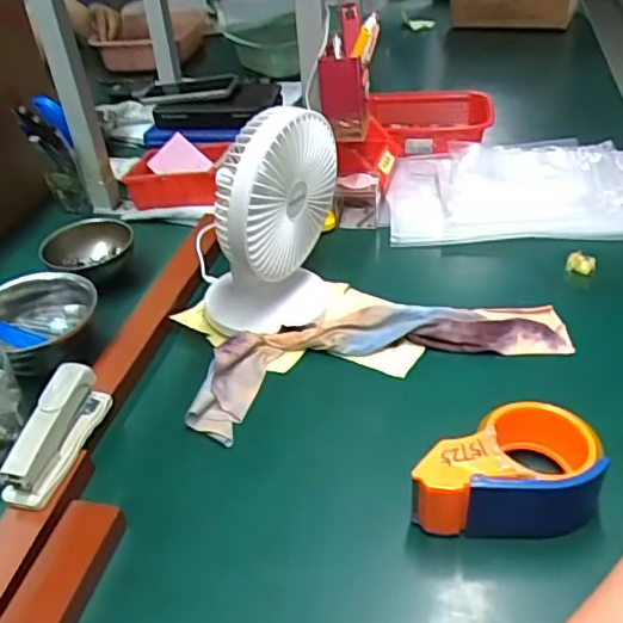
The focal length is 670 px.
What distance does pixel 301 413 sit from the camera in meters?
0.628

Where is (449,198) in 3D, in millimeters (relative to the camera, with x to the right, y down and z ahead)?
(174, -142, 840)

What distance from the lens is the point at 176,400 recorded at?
660 mm

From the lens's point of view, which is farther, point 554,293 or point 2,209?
point 2,209

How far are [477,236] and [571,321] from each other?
17.3 cm

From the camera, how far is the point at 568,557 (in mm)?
490

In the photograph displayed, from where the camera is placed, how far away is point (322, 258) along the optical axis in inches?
31.76

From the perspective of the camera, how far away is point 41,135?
90.4cm

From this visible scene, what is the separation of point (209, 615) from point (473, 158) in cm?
66.4

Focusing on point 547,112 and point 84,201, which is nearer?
point 84,201

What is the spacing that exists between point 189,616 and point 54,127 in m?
0.693

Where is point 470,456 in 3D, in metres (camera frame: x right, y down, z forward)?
(0.117, 0.107, 0.490)

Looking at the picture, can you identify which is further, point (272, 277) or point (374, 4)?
point (374, 4)

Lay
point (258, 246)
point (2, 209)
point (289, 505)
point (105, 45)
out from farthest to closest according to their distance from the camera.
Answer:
1. point (105, 45)
2. point (2, 209)
3. point (258, 246)
4. point (289, 505)

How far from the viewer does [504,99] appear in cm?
113.9

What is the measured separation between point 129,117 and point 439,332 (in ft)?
2.581

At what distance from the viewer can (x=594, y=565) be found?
1.578ft

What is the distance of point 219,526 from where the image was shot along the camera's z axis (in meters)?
0.523

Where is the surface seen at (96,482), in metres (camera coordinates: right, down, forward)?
(-0.183, 0.145, 0.566)

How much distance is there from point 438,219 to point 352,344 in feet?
0.829

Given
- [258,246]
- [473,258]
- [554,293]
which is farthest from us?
[473,258]

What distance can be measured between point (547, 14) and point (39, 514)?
4.743ft

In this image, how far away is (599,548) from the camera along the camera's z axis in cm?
48.8
